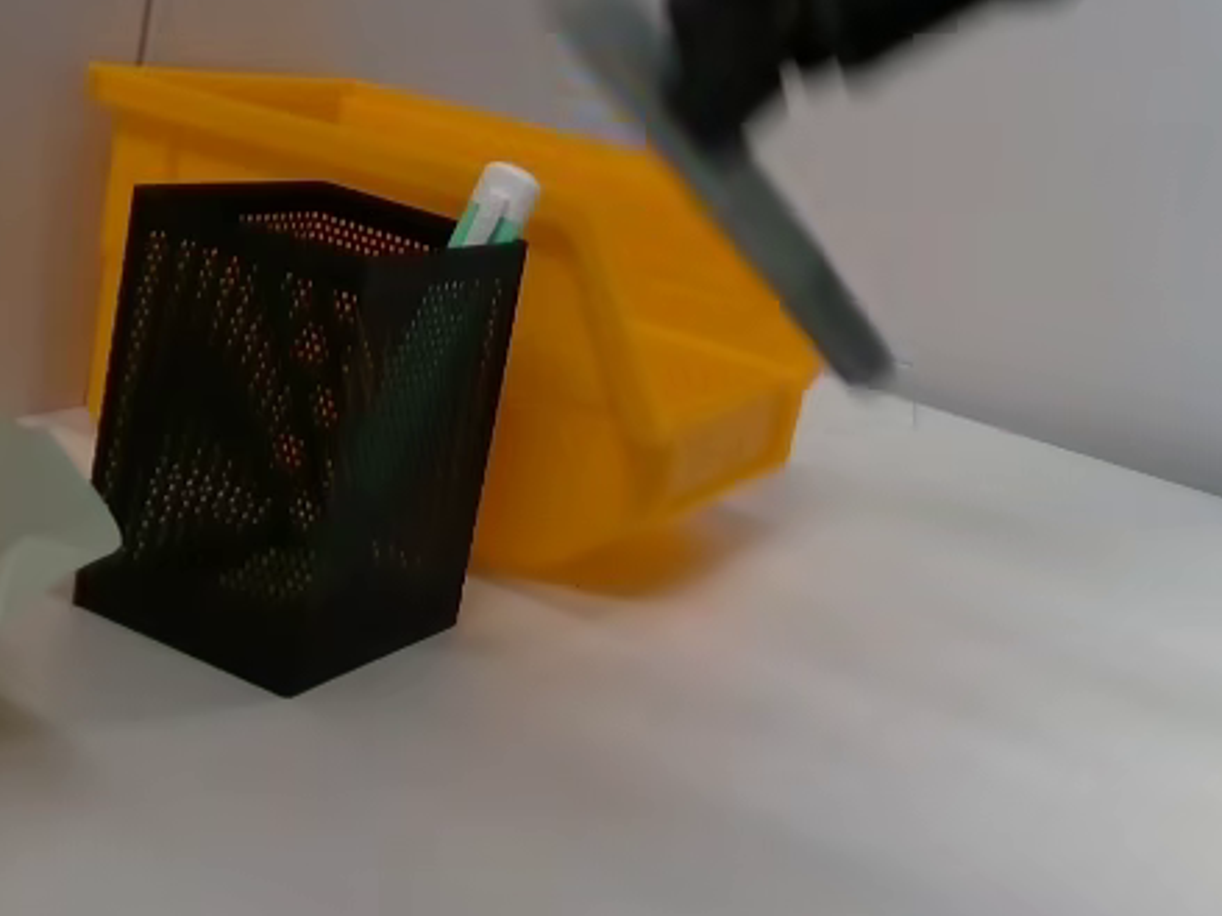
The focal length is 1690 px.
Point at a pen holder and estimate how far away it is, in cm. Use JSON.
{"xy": [304, 396], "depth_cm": 40.0}
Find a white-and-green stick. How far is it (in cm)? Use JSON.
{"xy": [491, 204], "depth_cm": 44.1}
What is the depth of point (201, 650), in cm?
41.7
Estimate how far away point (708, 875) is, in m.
0.366
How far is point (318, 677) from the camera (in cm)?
41.6
